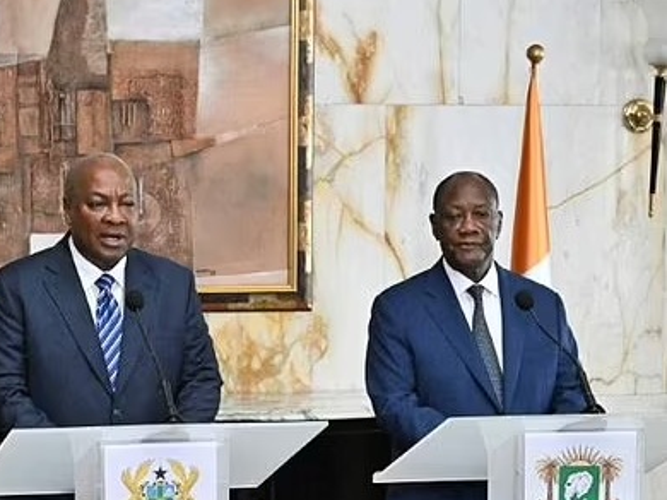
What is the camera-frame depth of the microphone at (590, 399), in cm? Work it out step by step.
Edges: (521, 290), (600, 414)
True size across the view ≈ 33.8 cm
Size in pixels = √((600 − 521)² + (414 − 290)²) = 147 px
Focal length ≈ 1570 px
Distance from the camera = focal length × true size / size in pixels = 1570 × 33.8 / 147 = 361.0 cm
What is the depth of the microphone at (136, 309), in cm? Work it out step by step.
Edges: (130, 290), (173, 422)
True size across the view ≈ 31.0 cm
Size in pixels = √((173 − 130)² + (422 − 290)²) = 139 px
Distance from the camera = focal length × true size / size in pixels = 1570 × 31.0 / 139 = 350.1 cm
